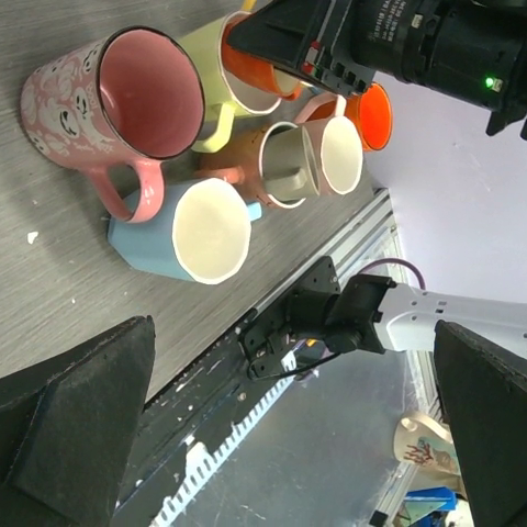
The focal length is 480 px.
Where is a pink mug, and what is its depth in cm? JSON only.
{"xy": [96, 136], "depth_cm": 31.3}
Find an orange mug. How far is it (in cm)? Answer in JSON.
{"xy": [250, 68], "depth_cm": 36.5}
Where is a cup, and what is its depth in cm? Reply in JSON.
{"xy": [334, 134], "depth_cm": 50.4}
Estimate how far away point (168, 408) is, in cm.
48.7
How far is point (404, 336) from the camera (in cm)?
50.3
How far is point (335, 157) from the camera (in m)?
0.511
